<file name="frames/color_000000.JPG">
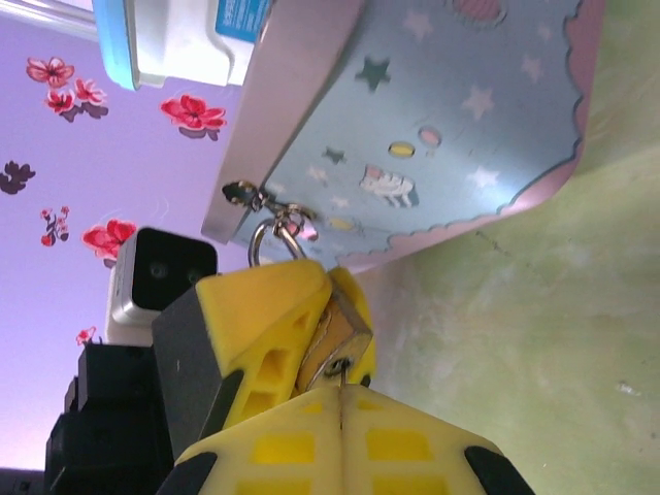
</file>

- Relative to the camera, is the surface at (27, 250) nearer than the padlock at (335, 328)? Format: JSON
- {"value": false}
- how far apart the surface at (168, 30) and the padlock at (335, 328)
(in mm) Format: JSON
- {"value_mm": 231}
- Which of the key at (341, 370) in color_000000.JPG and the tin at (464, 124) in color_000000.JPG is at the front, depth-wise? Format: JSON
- {"value": "tin"}
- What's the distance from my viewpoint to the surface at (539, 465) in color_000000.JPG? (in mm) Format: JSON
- {"value_mm": 126}
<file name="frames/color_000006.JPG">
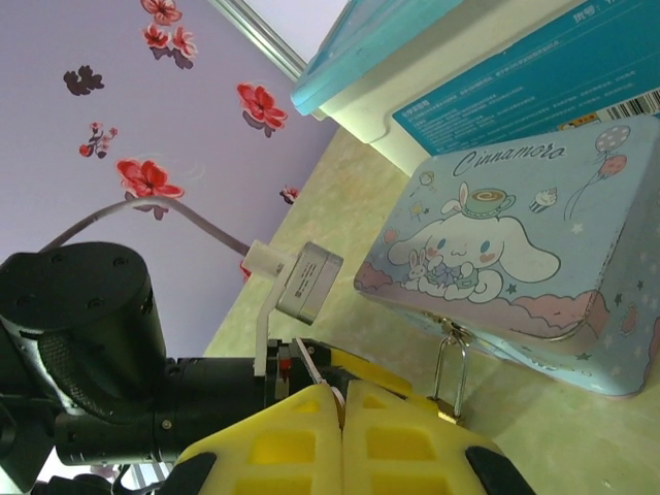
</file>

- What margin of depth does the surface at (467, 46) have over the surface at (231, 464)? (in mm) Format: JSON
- {"value_mm": 192}
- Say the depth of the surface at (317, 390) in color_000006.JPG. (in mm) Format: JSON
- {"value_mm": 87}
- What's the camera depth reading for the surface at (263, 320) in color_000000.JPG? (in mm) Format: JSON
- {"value_mm": 109}
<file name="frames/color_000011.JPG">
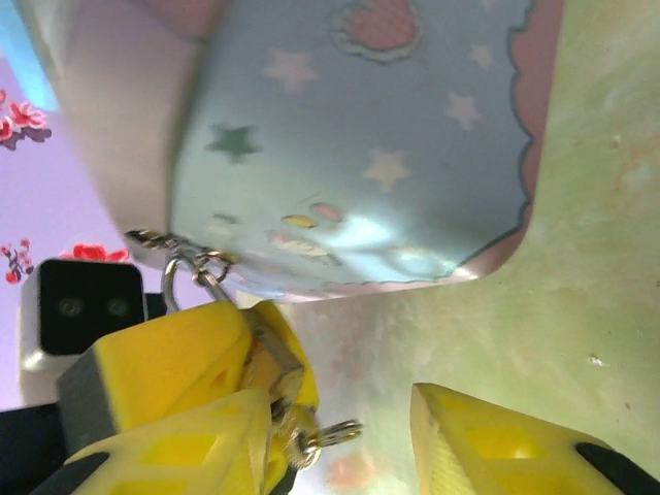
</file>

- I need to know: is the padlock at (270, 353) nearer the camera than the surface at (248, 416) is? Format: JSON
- {"value": false}
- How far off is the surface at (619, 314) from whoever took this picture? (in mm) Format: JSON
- {"value_mm": 98}
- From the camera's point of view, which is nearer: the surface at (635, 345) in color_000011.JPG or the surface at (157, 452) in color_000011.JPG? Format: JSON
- {"value": "surface at (157, 452) in color_000011.JPG"}
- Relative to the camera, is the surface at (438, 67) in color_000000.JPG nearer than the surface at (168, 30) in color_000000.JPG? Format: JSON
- {"value": true}
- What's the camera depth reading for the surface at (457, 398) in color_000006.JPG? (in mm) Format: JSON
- {"value_mm": 268}
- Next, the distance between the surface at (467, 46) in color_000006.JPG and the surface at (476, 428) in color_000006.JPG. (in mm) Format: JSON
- {"value_mm": 242}
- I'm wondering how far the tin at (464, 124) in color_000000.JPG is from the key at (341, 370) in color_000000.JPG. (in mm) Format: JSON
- {"value_mm": 76}
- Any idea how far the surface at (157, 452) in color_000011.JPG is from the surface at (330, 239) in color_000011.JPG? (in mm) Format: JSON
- {"value_mm": 49}
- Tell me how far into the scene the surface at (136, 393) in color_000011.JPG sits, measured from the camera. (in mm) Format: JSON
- {"value_mm": 95}
